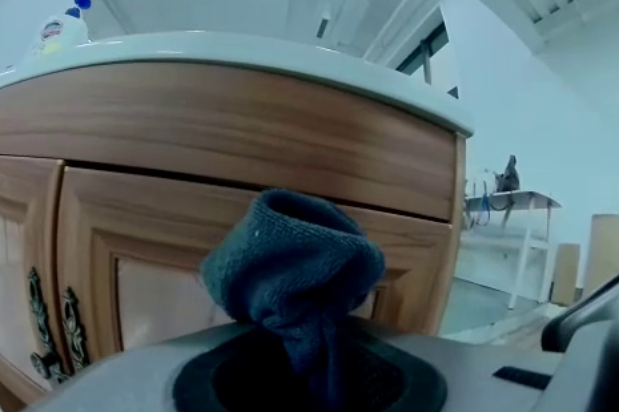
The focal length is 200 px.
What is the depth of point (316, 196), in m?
0.112
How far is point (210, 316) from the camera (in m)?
0.108
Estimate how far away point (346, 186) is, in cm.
11.5
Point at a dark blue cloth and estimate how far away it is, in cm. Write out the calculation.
Location: (296, 265)
Edge pixels: (273, 331), (367, 239)
Apparent span = √((367 − 273)² + (331 − 239)²) = 132 px
Physical span ≈ 5.4 cm
Depth = focal length × physical span / apparent span = 200 × 5.4 / 132 = 8.2 cm
